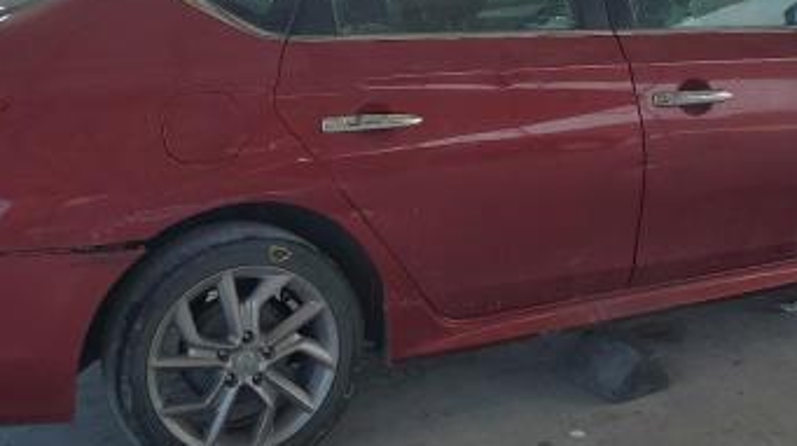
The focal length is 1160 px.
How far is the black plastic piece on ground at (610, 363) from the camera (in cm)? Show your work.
Opposite edges: (564, 362), (668, 374)
Actual span ≈ 33.8 cm
Span in the image = sqrt((668 - 564)^2 + (374 - 362)^2) = 105 px
Depth = focal length * actual span / span in the image = 1160 * 33.8 / 105 = 373.4 cm
